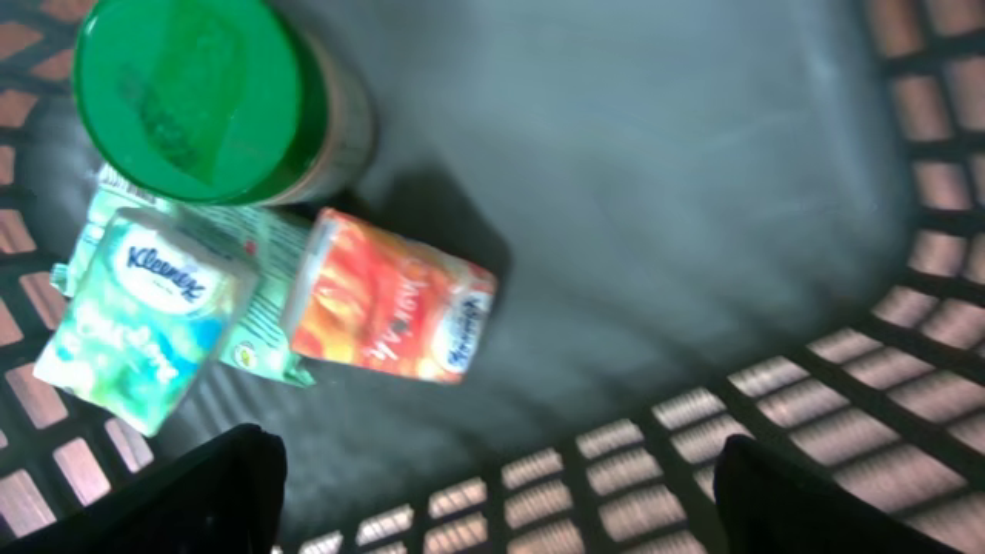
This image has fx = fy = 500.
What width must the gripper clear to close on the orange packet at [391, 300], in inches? Close to 2 in.
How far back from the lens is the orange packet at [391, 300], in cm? The camera is 19 cm from the orange packet at [391, 300].
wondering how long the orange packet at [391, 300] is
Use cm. I'd guess 8 cm.
